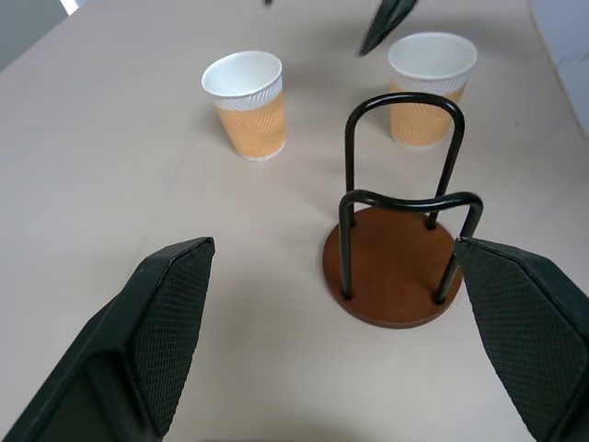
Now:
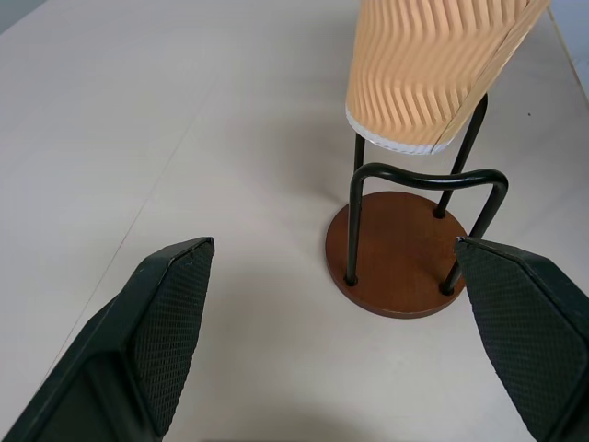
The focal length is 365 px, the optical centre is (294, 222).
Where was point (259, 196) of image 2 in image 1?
[257, 215]
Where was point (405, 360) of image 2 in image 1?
[401, 369]
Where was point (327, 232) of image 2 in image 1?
[323, 248]
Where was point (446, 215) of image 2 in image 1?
[437, 226]
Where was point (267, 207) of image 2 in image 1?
[266, 225]
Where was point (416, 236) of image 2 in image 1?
[408, 248]
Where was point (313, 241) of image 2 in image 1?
[310, 257]
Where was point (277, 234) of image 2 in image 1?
[276, 251]
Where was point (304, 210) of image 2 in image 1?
[301, 227]
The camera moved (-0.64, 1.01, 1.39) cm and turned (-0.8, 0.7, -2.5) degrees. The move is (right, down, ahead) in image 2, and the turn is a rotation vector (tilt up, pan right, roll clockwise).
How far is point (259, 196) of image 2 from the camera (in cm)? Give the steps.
In image 1: (257, 215)
Lens distortion: small
Corrected for the turn = (257, 215) rotated by (0.8, -0.7, 2.5) degrees = (253, 208)
Disparity in y = 208 - 196 = 12 px
Pixels from centre = 208 - 222 = -14 px
Depth = (focal length · move down - pixels from centre · move ahead) / disparity = (365 · 1.01 - (-14) · 1.39) / 12 = (368.65 - (-19.46)) / 12 = 388.11 / 12 = 32.3 cm
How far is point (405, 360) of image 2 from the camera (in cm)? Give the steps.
In image 1: (401, 369)
Lens distortion: small
Corrected for the turn = (401, 369) rotated by (0.8, -0.7, 2.5) degrees = (389, 367)
Disparity in x = 389 - 405 = -16 px
Pixels from centre = 389 - 294 = 95 px
Depth = (focal length · move right - pixels from centre · move ahead) / disparity = (365 · (-0.64) - 95 · 1.39) / (-16) = (-233.6 - 132.05) / (-16) = -365.65 / (-16) = 22.9 cm
